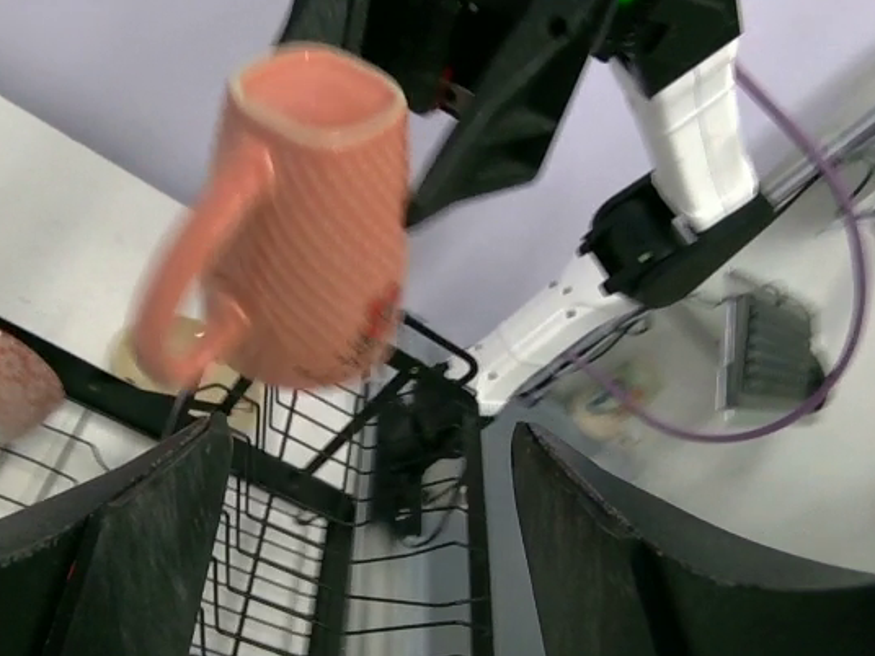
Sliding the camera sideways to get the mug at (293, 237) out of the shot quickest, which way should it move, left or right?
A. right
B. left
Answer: A
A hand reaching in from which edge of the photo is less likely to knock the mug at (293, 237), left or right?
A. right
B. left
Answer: A
